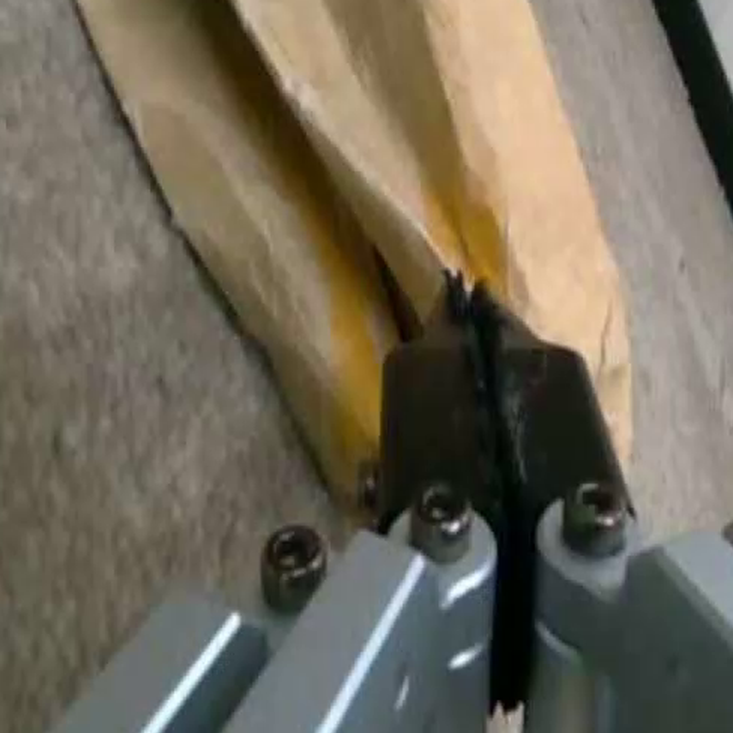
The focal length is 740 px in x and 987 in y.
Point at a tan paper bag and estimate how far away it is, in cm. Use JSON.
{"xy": [385, 119], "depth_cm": 16.9}
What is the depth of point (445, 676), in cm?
9.1
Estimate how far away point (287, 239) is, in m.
0.167
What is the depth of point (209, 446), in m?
0.155
